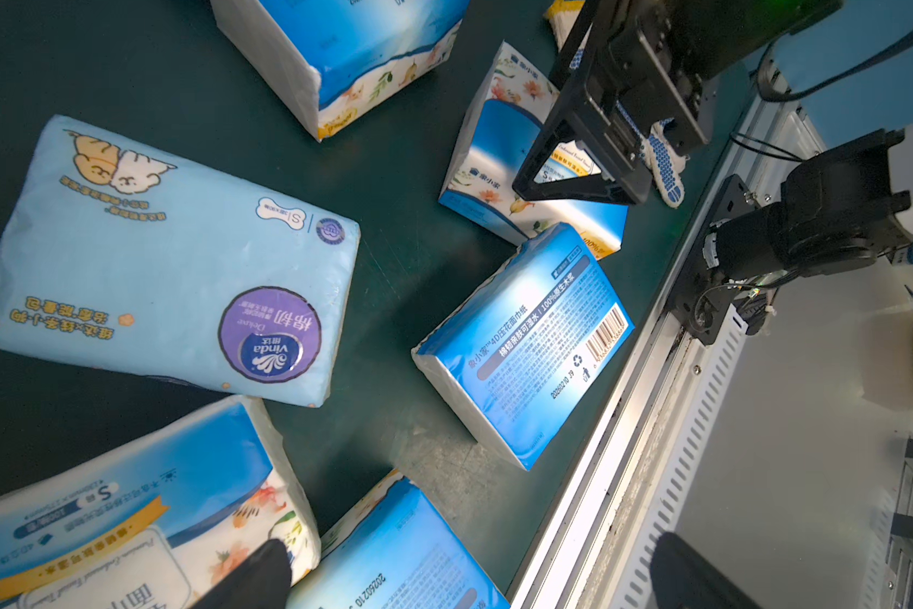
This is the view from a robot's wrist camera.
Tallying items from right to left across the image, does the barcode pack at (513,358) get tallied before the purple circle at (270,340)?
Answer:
Yes
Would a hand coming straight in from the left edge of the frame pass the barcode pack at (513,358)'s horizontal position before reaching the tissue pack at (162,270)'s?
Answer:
No
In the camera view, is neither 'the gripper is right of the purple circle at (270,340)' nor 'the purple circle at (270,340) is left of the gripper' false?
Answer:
Yes
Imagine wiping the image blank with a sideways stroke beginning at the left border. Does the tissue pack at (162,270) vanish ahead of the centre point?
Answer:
Yes
